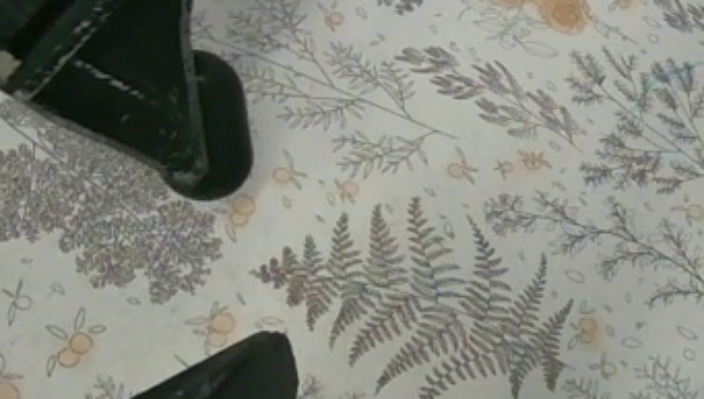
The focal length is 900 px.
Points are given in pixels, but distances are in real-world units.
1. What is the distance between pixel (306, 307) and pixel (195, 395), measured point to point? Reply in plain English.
Going straight from pixel (306, 307) to pixel (195, 395) covers 32.5 centimetres.
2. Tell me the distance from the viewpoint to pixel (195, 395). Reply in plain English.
The estimated depth of pixel (195, 395) from the camera is 11.7 centimetres.
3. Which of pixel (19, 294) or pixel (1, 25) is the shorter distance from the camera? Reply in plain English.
Of pixel (19, 294) and pixel (1, 25), the lower depth value goes to pixel (1, 25).
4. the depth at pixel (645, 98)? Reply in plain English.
Pixel (645, 98) is at a depth of 49.4 centimetres.
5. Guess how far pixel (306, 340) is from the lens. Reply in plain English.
The distance from the camera to pixel (306, 340) is 43.5 centimetres.
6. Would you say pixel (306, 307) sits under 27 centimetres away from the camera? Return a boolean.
False
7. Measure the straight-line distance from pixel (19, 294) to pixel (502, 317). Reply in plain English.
A straight line from pixel (19, 294) to pixel (502, 317) would be 22.1 centimetres long.
